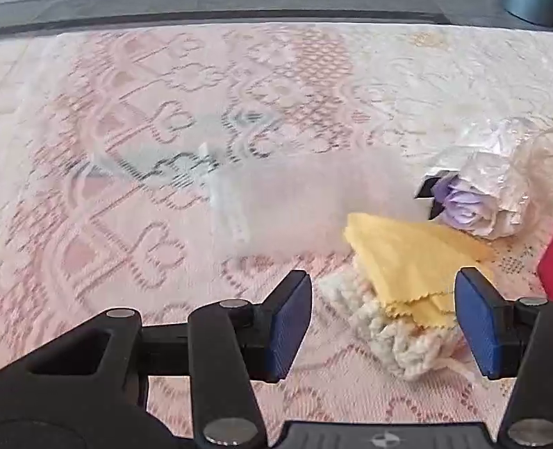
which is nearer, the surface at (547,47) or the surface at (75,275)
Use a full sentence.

Between the surface at (547,47) and the surface at (75,275), the one closer to the camera is the surface at (75,275).

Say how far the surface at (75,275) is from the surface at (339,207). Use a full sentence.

The real-world distance between the surface at (75,275) and the surface at (339,207) is approximately 17.9cm.

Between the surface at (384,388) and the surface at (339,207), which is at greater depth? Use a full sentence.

Comparing how far the surface at (384,388) and the surface at (339,207) are from the camera, the farther is the surface at (339,207).

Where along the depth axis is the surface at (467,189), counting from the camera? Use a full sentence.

The distance from the camera to the surface at (467,189) comes out to 31.3cm.

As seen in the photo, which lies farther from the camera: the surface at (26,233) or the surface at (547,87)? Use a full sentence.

Of the surface at (26,233) and the surface at (547,87), the more distant from the viewpoint is the surface at (547,87).

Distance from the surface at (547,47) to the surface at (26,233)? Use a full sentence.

Measured point to point, the surface at (26,233) and the surface at (547,47) are 59.3cm apart.

